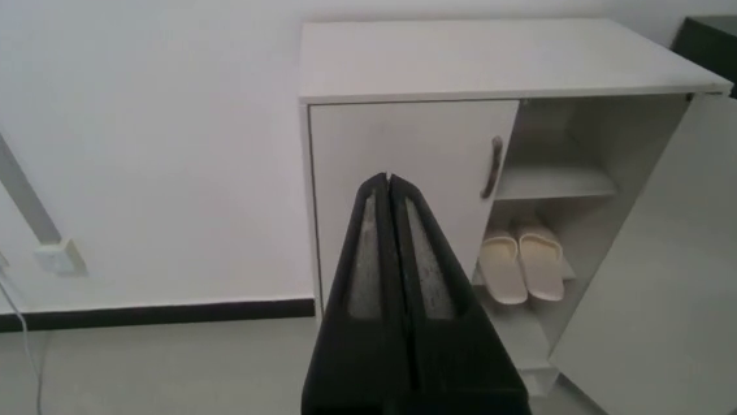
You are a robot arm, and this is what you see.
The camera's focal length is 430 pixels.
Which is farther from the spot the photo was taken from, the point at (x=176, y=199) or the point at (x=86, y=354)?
The point at (x=86, y=354)

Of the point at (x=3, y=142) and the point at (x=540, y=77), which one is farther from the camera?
The point at (x=3, y=142)

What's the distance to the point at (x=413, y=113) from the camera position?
47.4 cm

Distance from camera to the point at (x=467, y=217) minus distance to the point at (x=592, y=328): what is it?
-19.0 cm

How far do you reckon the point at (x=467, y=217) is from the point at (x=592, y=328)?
38.8 cm

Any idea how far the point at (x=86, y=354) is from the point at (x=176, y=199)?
51.7 cm

